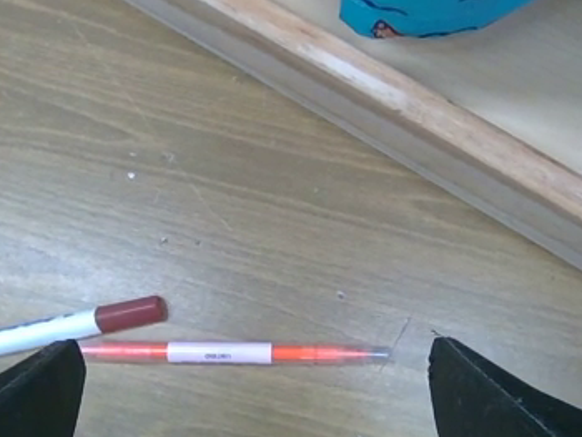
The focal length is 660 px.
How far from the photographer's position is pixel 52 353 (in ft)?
0.433

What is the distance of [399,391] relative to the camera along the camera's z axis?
0.981ft

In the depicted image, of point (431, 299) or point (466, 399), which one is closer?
point (466, 399)

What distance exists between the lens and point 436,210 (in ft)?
1.050

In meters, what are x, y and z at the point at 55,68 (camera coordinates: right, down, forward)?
(-0.124, -0.078, 0.347)

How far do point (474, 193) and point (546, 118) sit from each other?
0.059 meters

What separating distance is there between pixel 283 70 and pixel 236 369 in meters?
0.142

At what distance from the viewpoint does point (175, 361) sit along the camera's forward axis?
30.1cm

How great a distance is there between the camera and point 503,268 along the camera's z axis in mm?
312

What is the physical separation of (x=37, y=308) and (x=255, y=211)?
11.7cm

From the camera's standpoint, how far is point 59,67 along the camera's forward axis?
34.7cm

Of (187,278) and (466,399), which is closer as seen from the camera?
(466,399)

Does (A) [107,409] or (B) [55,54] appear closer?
(A) [107,409]

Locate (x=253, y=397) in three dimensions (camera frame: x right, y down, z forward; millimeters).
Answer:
(-18, 84, 301)

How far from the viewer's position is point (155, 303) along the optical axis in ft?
1.006

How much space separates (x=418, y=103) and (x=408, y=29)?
0.032 meters

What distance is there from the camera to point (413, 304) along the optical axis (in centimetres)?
30.9

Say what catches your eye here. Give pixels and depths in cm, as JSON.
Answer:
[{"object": "orange pen", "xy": [231, 354], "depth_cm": 29.8}]
